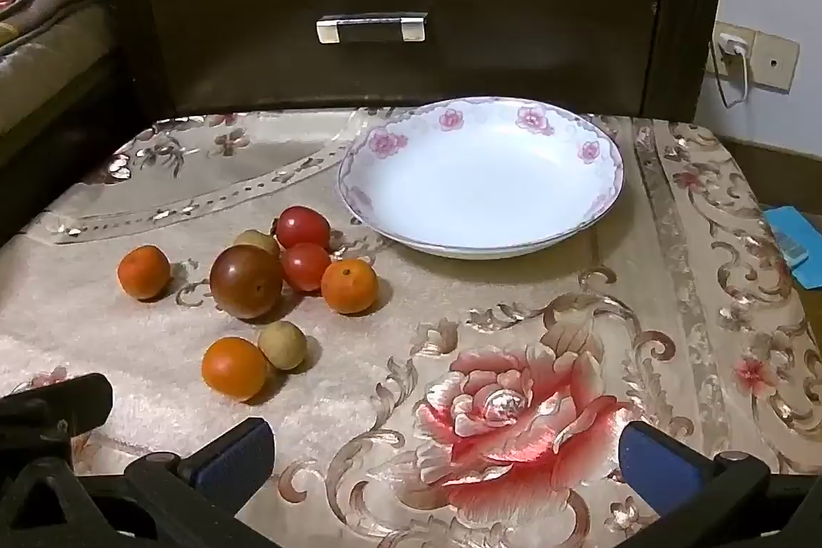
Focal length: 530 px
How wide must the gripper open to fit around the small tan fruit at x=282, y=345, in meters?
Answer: 0.022 m
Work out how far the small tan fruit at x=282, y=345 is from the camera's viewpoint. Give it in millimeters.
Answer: 253 mm
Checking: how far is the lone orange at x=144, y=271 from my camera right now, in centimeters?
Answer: 28.7 cm
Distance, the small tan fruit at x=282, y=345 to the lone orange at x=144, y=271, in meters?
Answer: 0.118 m
